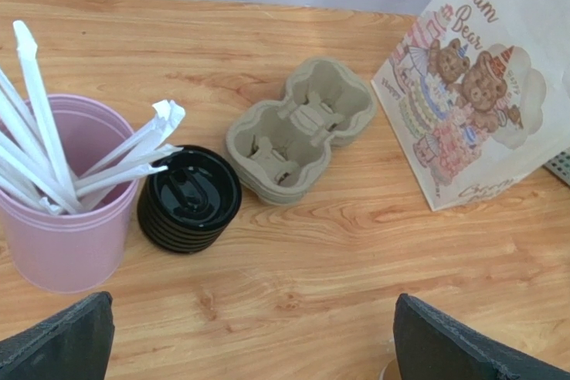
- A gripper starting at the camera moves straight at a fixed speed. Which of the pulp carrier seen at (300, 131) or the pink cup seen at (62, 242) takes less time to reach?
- the pink cup
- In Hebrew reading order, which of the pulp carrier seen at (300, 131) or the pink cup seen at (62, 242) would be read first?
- the pulp carrier
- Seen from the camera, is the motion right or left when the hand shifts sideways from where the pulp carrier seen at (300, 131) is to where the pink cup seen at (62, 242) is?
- left
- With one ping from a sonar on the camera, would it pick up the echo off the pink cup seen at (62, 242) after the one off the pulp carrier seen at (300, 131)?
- no
